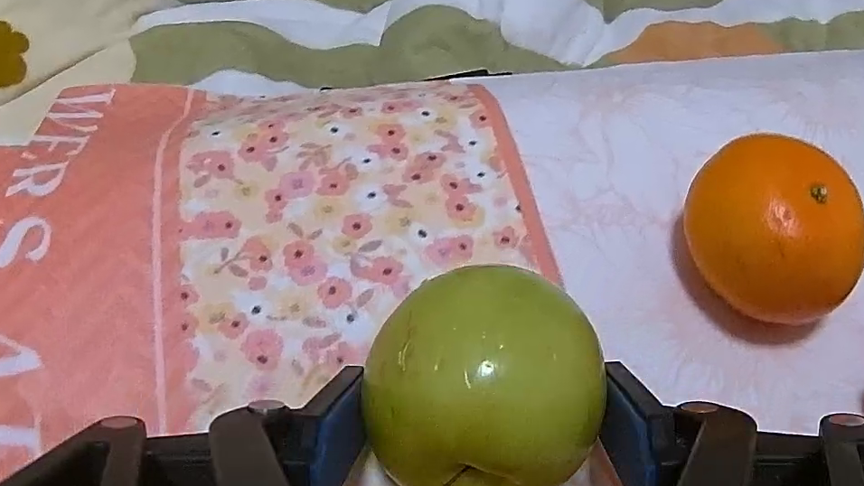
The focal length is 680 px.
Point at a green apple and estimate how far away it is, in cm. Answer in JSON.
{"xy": [483, 398], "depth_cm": 12.1}
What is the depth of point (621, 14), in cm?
57.8
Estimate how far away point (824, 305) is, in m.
0.18
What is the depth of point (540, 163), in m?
0.22
